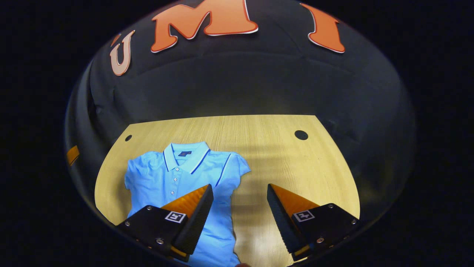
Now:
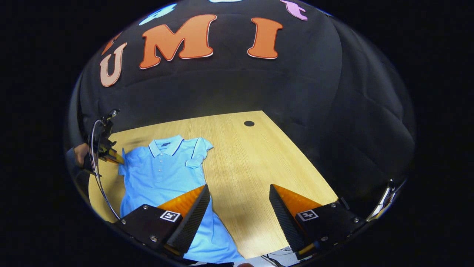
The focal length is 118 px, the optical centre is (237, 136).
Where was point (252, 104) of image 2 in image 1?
[305, 106]
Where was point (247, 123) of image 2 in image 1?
[299, 134]
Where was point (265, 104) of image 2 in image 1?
[320, 107]
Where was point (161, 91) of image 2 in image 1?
[183, 80]
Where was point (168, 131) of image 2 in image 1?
[191, 131]
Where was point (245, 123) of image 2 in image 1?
[296, 133]
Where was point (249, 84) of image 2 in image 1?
[308, 80]
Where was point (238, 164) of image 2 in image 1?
hidden
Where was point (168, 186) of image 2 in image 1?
hidden
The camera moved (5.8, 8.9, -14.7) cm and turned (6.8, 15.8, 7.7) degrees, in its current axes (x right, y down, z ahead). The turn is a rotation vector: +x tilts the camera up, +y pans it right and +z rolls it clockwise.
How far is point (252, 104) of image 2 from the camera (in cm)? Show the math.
Same point in image 1: (305, 106)
Lens distortion: too large to triangulate
Estimated depth ≈ 62.1 cm
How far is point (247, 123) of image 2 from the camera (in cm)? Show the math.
Same point in image 1: (299, 134)
Lens distortion: too large to triangulate
Estimated depth ≈ 57.0 cm
